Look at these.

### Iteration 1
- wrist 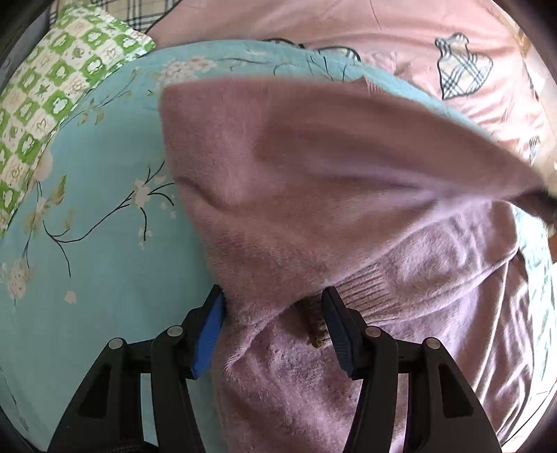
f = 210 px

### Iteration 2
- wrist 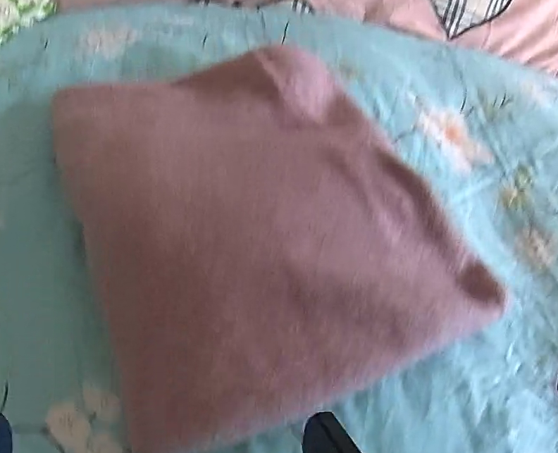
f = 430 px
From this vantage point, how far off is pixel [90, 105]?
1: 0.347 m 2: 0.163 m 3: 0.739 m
1
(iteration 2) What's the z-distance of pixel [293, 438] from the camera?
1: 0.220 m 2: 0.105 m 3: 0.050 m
1
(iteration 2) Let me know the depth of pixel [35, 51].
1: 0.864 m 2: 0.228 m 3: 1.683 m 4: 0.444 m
4
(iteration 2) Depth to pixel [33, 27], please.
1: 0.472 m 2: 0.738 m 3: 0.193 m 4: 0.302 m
1
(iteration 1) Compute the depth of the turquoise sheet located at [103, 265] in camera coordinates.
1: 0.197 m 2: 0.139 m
2
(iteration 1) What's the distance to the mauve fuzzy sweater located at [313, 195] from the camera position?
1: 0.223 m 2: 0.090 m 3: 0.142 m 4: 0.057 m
3
